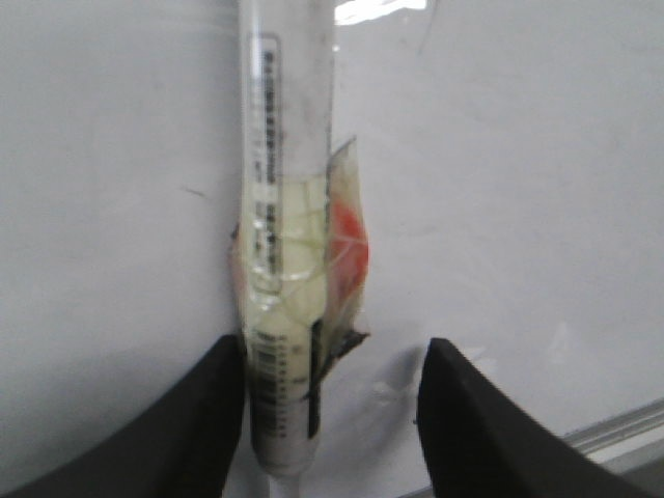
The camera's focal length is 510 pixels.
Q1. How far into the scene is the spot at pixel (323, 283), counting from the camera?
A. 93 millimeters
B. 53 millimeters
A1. A

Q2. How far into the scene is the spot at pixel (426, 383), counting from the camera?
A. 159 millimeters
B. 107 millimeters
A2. B

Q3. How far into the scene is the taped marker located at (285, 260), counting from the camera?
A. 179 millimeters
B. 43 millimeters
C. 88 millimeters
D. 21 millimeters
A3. C

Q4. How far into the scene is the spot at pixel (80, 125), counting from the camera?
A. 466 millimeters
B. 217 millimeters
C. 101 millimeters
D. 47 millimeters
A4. C

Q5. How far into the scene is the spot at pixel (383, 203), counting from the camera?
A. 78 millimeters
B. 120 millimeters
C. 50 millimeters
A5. B

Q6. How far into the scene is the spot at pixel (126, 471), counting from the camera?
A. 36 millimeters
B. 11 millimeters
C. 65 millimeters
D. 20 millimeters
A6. C

